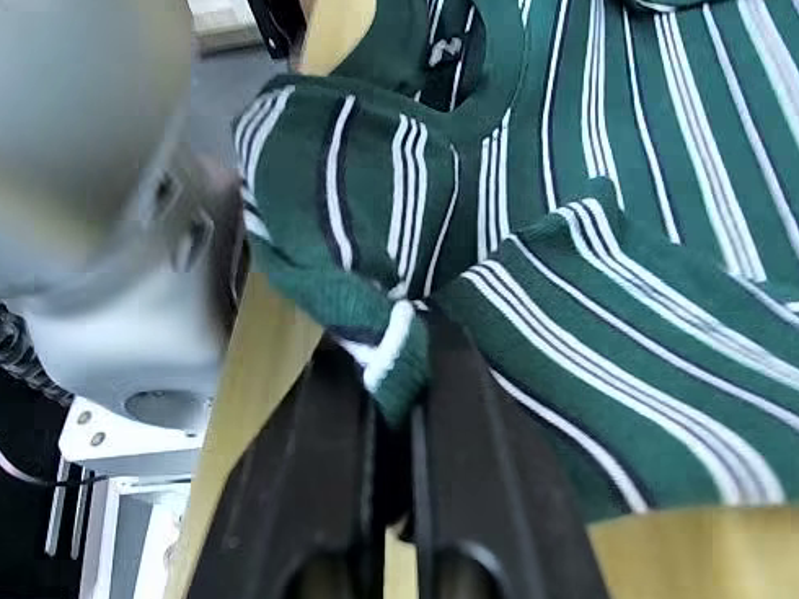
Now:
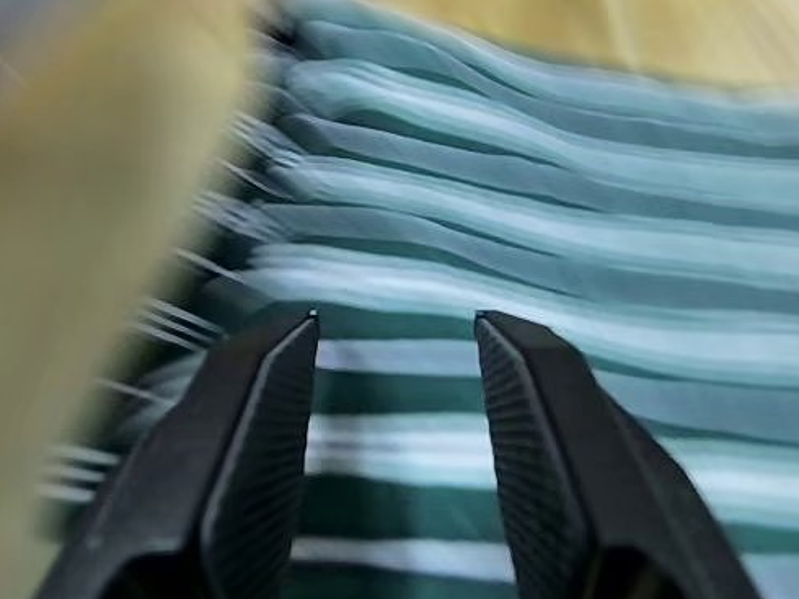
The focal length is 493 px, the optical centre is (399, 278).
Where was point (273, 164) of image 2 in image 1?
moved
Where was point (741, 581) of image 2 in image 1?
on the gripper
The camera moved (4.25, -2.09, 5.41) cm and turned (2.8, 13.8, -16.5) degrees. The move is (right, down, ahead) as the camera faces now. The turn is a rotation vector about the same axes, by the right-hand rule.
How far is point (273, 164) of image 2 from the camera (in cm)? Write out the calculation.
In image 1: it moved, so can't triangulate
Depth ≈ 15.5 cm
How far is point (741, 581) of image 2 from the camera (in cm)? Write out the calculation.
In image 1: it moves with the camera, so can't triangulate
Depth ≈ 5.2 cm
